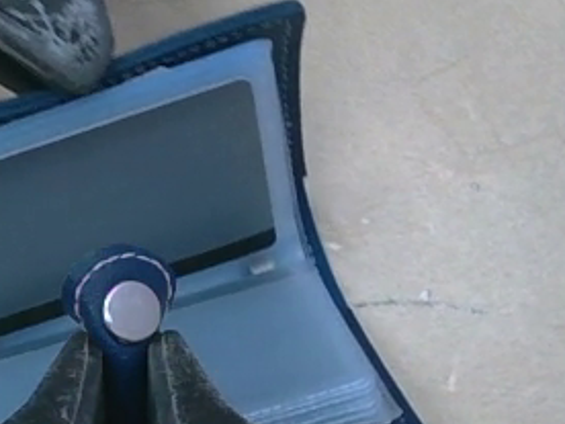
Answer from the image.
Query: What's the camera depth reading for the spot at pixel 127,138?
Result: 174 mm
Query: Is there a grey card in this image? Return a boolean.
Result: true
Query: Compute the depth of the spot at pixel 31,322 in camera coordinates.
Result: 202 mm
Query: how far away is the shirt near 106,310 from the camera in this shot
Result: I don't see any shirt in this image.
